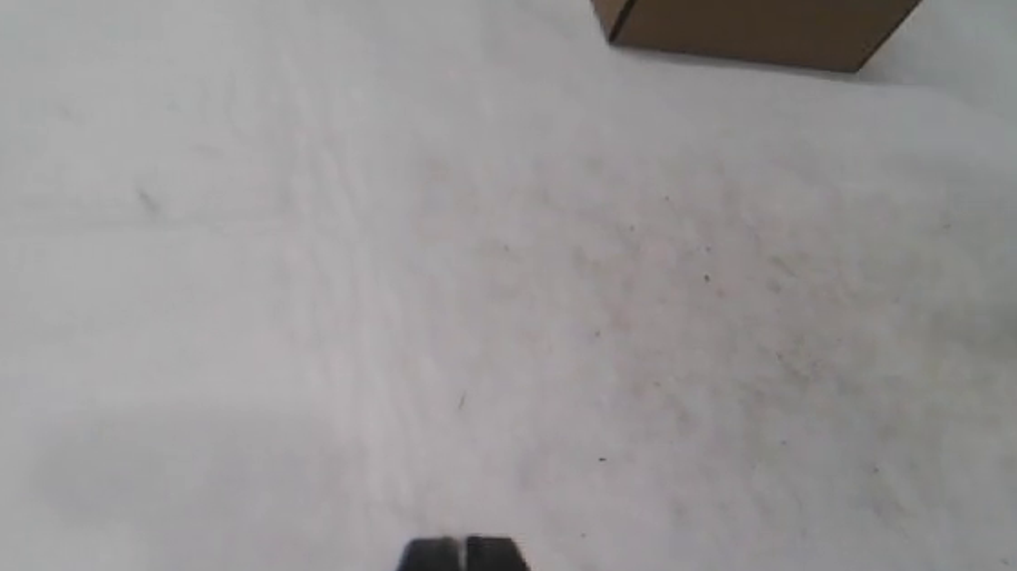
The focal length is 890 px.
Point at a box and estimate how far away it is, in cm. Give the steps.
Pixel: (753, 8)
Edges: (595, 13), (910, 13)
Span in the image = 910 − 595 = 315 px
Actual span ≈ 15.8 cm
Depth = focal length × actual span ÷ span in the image = 890 × 15.8 ÷ 315 = 44.6 cm
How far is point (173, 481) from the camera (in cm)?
25.3
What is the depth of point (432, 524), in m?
0.271
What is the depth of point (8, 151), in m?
0.290
